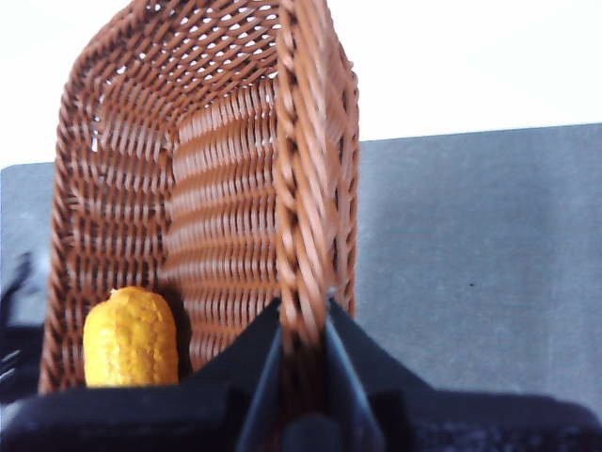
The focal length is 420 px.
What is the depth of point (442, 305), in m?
0.537
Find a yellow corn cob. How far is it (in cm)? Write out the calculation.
Pixel: (130, 337)
Endpoints: (83, 336), (176, 336)
Size in the image = 176 − 83 = 93 px
Physical size ≈ 4.3 cm
Distance from the camera = focal length × physical size ÷ size in the image = 420 × 4.3 ÷ 93 = 19.4 cm
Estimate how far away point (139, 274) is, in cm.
24.1
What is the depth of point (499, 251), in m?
0.561
